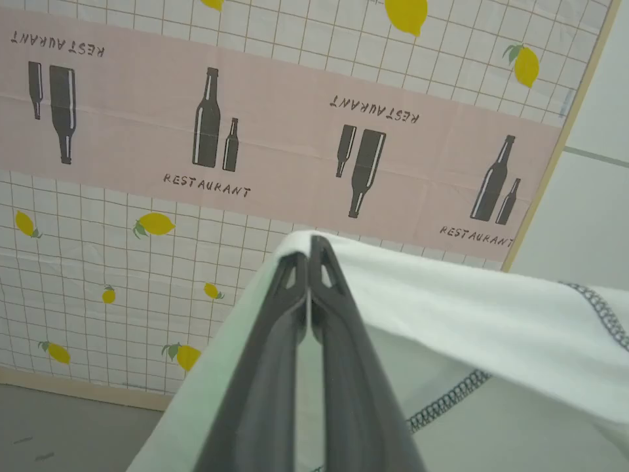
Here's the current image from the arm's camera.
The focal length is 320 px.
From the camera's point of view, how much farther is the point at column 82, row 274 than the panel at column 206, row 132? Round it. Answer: 4 in
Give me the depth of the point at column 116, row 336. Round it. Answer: 30 in
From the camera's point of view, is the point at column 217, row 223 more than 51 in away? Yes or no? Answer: no
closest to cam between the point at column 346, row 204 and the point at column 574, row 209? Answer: the point at column 346, row 204
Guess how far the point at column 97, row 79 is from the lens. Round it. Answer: 22 in
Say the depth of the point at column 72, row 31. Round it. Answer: 21 in
